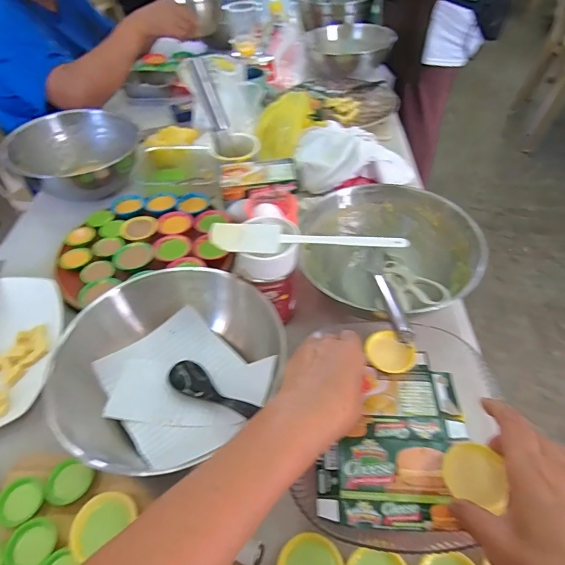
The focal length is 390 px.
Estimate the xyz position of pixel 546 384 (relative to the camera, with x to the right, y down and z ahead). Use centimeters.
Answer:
(85.9, 33.1, 126.4)

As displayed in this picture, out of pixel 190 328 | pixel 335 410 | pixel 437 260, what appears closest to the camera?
pixel 335 410

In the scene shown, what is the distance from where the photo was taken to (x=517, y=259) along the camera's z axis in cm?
161.8

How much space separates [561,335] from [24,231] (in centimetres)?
157.5

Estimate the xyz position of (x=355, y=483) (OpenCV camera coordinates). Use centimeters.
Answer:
(7.2, 19.7, 38.0)

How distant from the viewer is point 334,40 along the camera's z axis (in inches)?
43.46

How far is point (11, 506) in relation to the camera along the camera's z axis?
379 millimetres

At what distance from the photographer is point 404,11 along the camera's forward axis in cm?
114.5

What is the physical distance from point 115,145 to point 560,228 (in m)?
1.84

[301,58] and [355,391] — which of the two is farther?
[301,58]

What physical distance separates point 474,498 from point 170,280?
399mm

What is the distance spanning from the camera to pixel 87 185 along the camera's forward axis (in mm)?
704

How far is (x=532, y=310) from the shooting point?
142.2cm

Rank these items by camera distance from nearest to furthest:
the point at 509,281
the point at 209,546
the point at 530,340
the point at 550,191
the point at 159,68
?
the point at 209,546, the point at 159,68, the point at 530,340, the point at 509,281, the point at 550,191

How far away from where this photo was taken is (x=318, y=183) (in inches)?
28.25

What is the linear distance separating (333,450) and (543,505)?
0.650ft

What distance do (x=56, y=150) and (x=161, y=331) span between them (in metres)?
0.52

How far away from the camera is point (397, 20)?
1.17 m

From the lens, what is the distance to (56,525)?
365 mm

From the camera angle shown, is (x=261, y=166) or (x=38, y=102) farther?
(x=38, y=102)

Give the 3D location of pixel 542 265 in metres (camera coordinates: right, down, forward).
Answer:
(1.058, -0.069, 1.578)

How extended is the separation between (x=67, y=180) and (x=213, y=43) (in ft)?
2.84

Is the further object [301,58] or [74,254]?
[301,58]
